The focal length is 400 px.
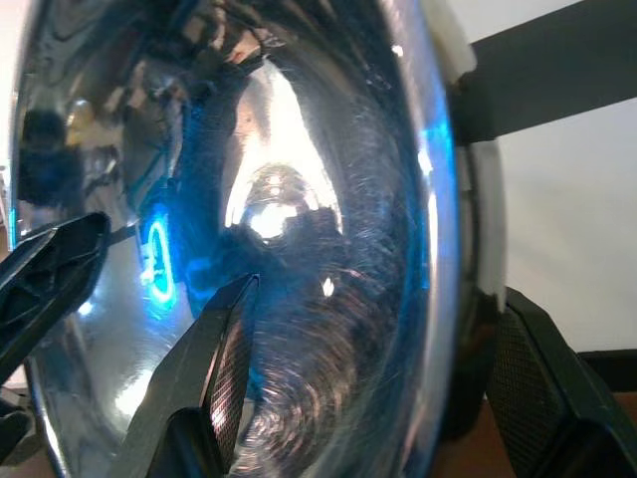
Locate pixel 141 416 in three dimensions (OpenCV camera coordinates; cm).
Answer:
(-2.9, 3.0, 6.6)

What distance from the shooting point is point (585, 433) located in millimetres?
64

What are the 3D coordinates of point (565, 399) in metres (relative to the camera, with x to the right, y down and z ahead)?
(0.042, 0.028, 0.067)

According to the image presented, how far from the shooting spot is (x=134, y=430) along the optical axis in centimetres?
6.5

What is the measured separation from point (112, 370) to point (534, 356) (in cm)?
17.1

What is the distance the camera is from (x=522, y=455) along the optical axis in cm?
7.5

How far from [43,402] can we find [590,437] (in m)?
0.18

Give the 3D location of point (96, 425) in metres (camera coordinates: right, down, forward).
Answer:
(-0.088, 0.077, 0.160)

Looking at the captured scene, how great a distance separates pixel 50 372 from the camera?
0.16m

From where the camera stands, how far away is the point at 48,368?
161 millimetres

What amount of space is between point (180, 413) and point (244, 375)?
24 millimetres

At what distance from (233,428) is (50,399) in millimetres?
118

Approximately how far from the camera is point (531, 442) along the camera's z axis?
73 mm

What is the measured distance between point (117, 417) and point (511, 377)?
150 mm

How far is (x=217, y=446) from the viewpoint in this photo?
0.07 meters

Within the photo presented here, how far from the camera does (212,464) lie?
0.07 metres

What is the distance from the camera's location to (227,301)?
0.09 metres
